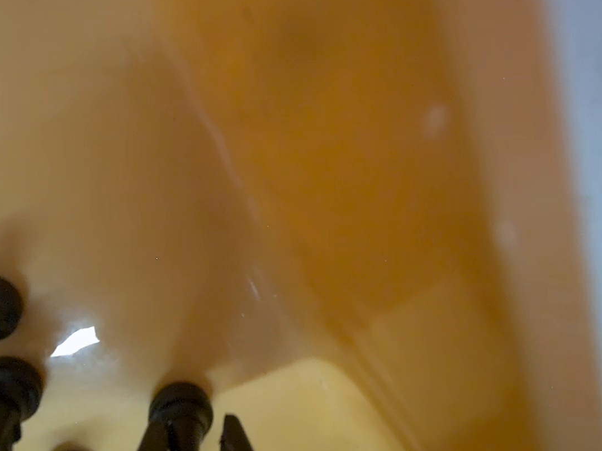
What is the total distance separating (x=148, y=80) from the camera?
0.236ft

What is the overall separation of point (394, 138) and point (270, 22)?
37 millimetres

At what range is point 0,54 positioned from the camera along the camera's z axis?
6.1 cm

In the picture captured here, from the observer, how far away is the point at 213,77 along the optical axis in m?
0.075

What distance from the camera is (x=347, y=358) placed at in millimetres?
110

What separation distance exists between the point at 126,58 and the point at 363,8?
0.160 ft

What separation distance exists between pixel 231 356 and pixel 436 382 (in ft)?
0.198

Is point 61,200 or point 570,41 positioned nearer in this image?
point 61,200

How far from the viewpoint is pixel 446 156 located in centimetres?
9.9

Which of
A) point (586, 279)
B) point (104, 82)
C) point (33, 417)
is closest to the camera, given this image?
point (104, 82)

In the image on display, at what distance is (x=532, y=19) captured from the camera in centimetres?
9.5

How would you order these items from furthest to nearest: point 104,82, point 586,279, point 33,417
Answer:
point 586,279, point 33,417, point 104,82

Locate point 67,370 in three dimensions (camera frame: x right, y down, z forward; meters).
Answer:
(-0.062, 0.037, 0.088)

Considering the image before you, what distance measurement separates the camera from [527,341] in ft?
0.413

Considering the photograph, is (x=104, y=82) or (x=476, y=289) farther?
(x=476, y=289)

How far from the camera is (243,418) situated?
0.358 feet

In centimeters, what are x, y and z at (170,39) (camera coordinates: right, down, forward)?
(-2.6, -3.5, 7.0)

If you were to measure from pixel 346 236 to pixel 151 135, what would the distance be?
0.171 ft

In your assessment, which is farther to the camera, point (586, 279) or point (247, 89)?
point (586, 279)

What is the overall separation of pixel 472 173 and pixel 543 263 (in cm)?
3.3

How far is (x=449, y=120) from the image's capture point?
96mm

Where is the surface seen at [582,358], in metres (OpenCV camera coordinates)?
(0.074, 0.035, 0.134)

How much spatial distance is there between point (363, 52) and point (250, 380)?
3.20 inches
